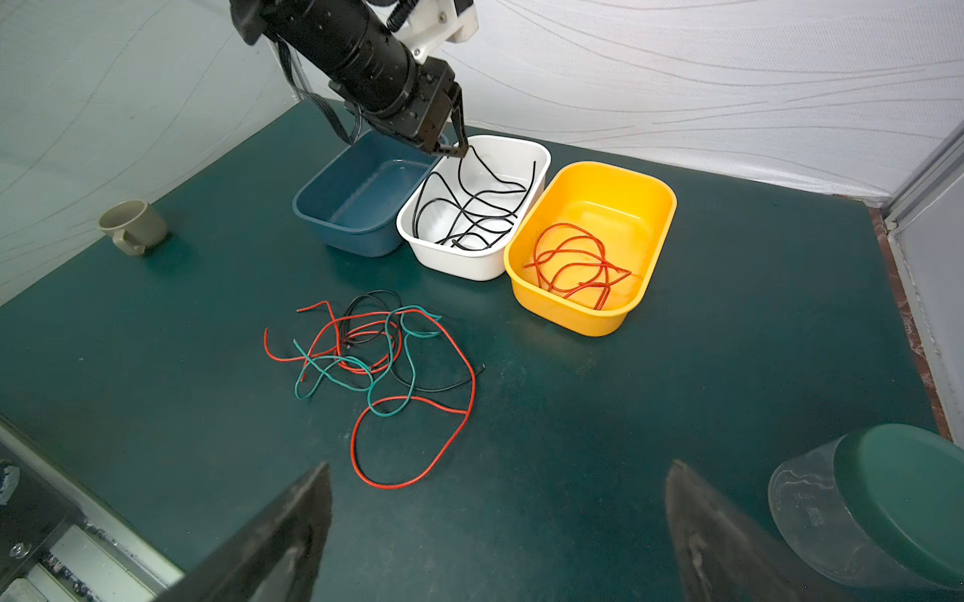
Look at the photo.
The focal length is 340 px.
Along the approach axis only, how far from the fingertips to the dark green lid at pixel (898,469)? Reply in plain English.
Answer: The remaining forward travel before the fingers are even with the dark green lid is 7.6 cm.
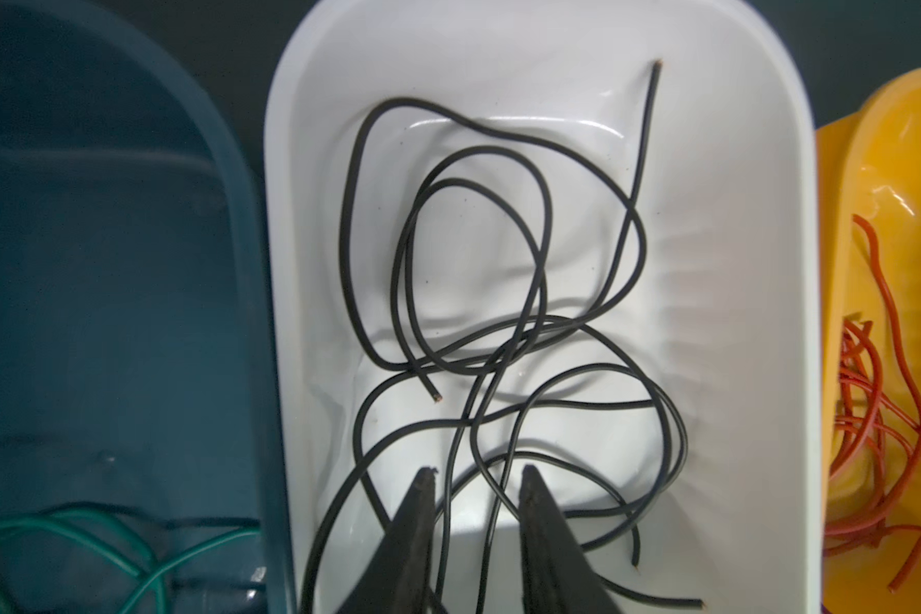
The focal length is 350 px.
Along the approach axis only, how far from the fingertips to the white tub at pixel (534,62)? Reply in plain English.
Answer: The remaining forward travel before the fingers are even with the white tub at pixel (534,62) is 8.5 cm.
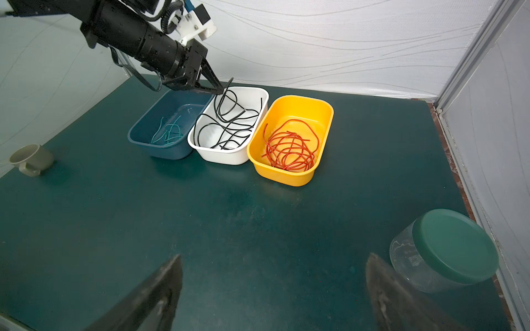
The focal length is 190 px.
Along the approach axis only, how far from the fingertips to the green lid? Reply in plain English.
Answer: The remaining forward travel before the fingers are even with the green lid is 9.3 cm.
